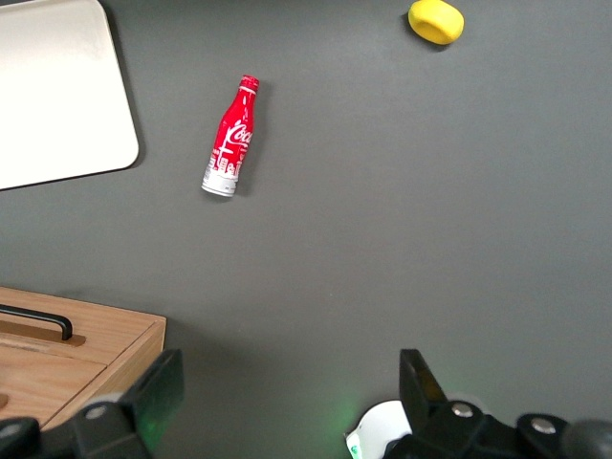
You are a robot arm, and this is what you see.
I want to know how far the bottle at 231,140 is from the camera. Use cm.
55.7
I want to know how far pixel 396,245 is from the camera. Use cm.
63.3
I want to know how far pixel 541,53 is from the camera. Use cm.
57.5
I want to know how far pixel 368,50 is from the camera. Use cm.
57.8
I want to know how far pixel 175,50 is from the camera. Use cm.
58.1
